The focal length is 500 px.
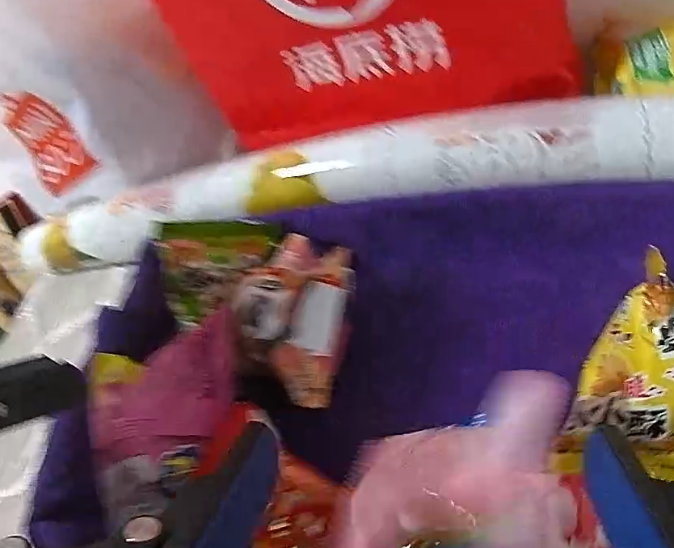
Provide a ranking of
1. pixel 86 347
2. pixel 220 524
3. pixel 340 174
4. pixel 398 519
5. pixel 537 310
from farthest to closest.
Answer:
pixel 86 347 → pixel 340 174 → pixel 537 310 → pixel 398 519 → pixel 220 524

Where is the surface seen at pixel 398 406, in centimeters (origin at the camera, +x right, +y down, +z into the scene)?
(2.6, 5.7, 20.8)

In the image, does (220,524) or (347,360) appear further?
(347,360)

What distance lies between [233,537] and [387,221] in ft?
0.62

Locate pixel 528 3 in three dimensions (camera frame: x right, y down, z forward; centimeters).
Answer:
(8.5, -13.1, 20.0)

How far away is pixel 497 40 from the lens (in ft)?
0.72

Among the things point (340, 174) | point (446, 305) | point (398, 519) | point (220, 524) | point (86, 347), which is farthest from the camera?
point (86, 347)

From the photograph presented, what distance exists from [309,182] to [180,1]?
138 millimetres

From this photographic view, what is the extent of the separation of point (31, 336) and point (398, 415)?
370 mm

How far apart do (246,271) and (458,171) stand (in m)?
0.12

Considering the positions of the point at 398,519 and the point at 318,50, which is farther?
the point at 318,50

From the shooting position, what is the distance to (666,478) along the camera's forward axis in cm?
13.3

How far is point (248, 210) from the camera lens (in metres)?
0.28

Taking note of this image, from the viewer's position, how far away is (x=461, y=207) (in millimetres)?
232

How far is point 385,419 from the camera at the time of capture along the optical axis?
20.7 cm

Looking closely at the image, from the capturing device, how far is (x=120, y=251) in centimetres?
36.1

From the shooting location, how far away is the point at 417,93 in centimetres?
26.1

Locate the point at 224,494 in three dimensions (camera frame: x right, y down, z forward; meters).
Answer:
(-0.023, 0.040, 0.086)

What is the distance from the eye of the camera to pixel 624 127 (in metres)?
0.19

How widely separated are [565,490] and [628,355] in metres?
0.05

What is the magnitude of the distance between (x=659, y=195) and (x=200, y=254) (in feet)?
0.73

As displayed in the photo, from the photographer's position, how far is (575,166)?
202 mm

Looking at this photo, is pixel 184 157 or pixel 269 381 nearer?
pixel 269 381
